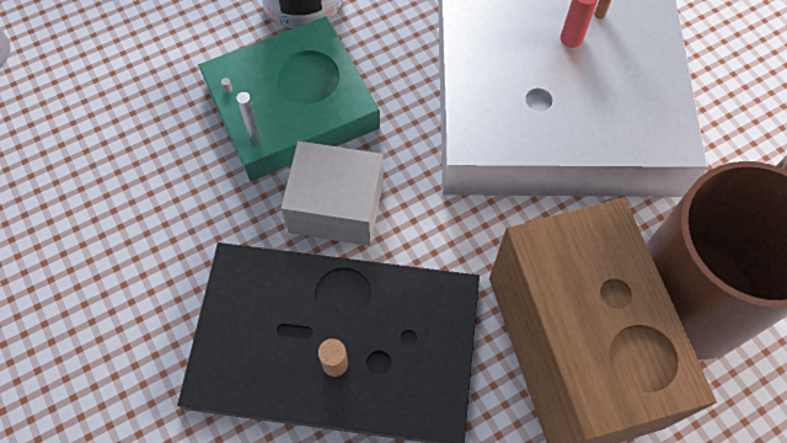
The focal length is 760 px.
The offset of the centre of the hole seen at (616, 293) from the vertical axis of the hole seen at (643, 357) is 3.1 centimeters.
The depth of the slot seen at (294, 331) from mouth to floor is 0.5 centimeters.
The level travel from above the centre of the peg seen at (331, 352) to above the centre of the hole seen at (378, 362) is 2.3 centimeters.
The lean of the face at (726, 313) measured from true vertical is 0 deg.
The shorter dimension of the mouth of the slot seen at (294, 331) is 0.7 centimeters.
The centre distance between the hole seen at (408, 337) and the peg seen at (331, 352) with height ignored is 4.0 centimeters.
